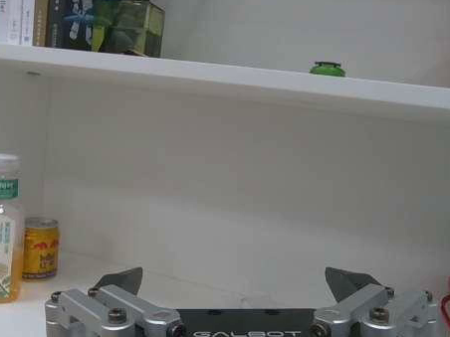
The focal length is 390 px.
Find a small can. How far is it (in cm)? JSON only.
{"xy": [39, 261], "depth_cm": 60.4}
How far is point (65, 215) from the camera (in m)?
0.75
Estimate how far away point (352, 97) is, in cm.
36.9
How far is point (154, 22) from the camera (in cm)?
53.8
